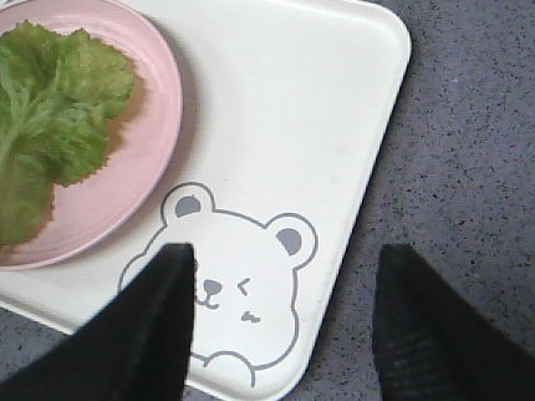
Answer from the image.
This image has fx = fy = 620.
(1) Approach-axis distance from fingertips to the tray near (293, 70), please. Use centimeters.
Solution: 30.8 centimeters more.
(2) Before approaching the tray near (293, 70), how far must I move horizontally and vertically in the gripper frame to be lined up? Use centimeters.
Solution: The alignment correction needed for the tray near (293, 70) in gripper coordinates is 0.6 centimeters to the right and 3.8 centimeters down.
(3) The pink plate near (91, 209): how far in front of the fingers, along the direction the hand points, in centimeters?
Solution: About 25.7 centimeters along the axis.
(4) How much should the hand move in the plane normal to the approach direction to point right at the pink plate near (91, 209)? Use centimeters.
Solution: Shift 12.5 centimeters to the left and 11.8 centimeters down.
